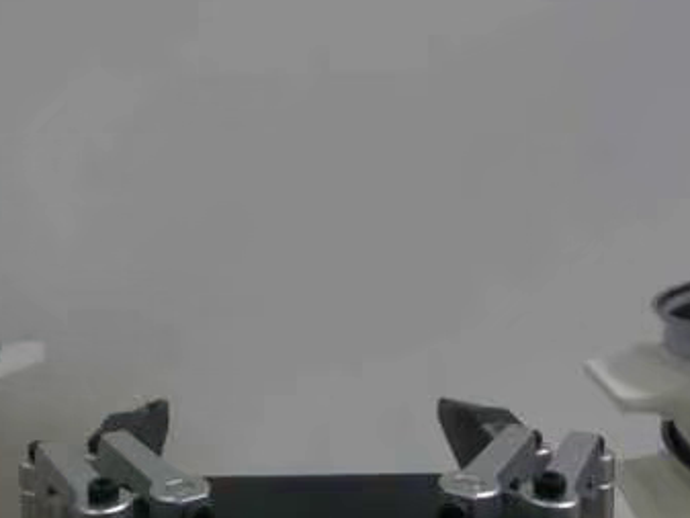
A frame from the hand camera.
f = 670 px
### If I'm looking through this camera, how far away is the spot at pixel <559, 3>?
27.0in.

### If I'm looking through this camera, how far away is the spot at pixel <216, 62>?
28.3in.

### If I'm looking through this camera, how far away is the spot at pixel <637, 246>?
27.2in.

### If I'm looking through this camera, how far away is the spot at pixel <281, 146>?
28.2in.

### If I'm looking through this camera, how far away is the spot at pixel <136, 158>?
28.8in.

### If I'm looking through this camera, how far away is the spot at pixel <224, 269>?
28.7in.

